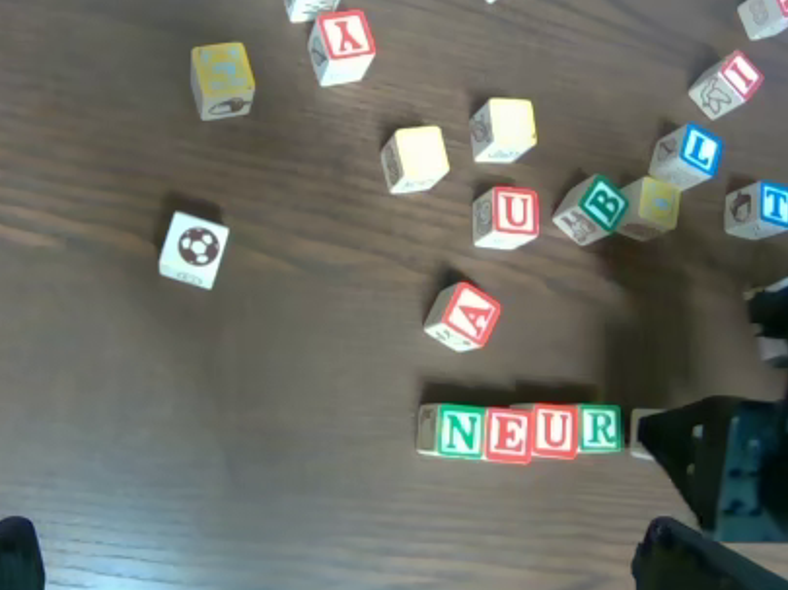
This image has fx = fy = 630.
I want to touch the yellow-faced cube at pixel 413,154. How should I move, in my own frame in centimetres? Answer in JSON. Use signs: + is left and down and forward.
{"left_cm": -5, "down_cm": 0, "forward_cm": 31}
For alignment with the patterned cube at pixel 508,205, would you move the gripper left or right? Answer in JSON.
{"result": "right"}
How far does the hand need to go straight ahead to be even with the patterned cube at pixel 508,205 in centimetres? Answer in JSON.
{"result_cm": 31}
